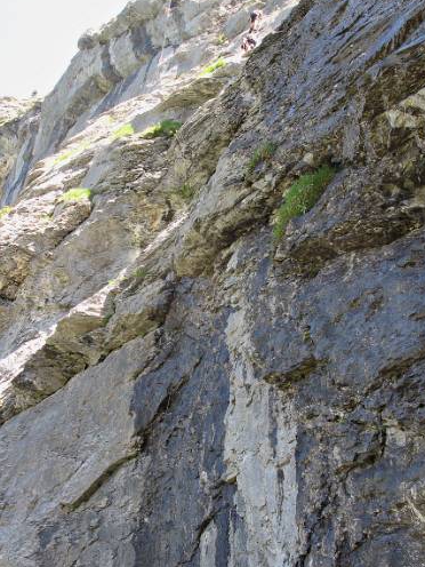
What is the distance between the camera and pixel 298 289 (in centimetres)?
928

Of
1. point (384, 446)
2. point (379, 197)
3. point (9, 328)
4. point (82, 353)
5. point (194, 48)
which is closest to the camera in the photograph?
point (384, 446)

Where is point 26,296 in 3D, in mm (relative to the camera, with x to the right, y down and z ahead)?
(-4155, 298, 16789)

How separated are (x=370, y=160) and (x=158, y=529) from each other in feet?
18.0

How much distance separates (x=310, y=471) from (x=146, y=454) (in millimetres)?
3425

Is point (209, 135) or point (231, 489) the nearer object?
point (231, 489)

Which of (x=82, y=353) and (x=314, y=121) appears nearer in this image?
(x=314, y=121)

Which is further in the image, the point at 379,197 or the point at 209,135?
the point at 209,135

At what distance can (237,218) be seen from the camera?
431 inches

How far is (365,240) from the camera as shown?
8688 mm

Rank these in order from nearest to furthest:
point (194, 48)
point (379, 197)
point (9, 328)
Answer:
point (379, 197) < point (9, 328) < point (194, 48)

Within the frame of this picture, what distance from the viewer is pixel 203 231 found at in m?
11.3

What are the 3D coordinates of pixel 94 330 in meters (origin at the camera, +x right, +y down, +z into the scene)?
(-2.07, 0.83, 13.08)

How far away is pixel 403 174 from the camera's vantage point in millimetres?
8427

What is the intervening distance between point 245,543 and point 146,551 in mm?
1876

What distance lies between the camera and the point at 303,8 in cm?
1234

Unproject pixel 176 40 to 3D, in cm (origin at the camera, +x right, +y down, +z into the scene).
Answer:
(-128, -862, 2704)

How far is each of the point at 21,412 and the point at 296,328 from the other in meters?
6.72

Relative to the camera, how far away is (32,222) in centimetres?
1822

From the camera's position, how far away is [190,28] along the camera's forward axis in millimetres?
27008

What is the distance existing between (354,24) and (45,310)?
8873 mm

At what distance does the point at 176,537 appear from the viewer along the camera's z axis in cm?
959

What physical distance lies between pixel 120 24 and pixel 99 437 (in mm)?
22279
